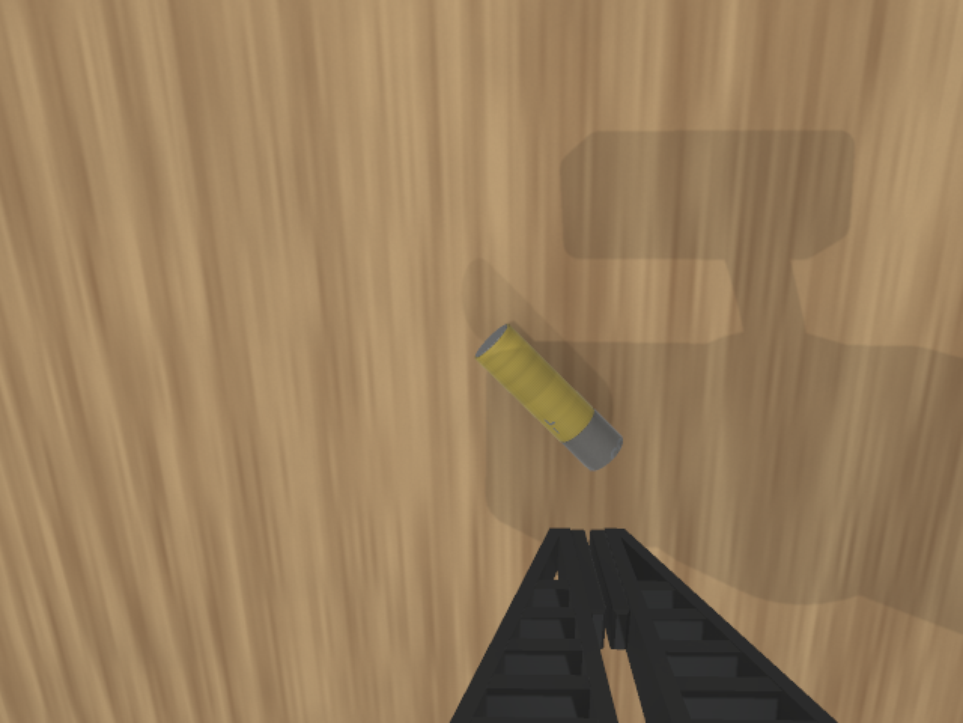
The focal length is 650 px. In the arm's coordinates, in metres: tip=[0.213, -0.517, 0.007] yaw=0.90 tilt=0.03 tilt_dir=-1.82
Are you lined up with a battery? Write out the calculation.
Battery: at (549, 398)
Going straight down, the gripper lands at: (553, 389)
Offset right in the picture ≈ -0.002 m
Offset up in the picture ≈ -0.003 m
Picture right, in the arm's axes = (cos(yaw), sin(yaw)) = (cos(0.90), sin(0.90)) = (0.622, 0.783)
Picture up, in the arm's axes = (-sin(yaw), cos(yaw)) = (-0.783, 0.622)
Move = offset right × picture right + offset up × picture up = -0.002 × (0.622, 0.783) + (-0.003) × (-0.783, 0.622) = (0.001, -0.003) m
New position = tip + move = (0.213, -0.517) + (0.001, -0.003) = (0.214, -0.520) m
Length of the move = √(0.001² + (-0.003)²) = 0.003 m
Lined up (within 0.02 m)? 0.003 < 0.02, so yes
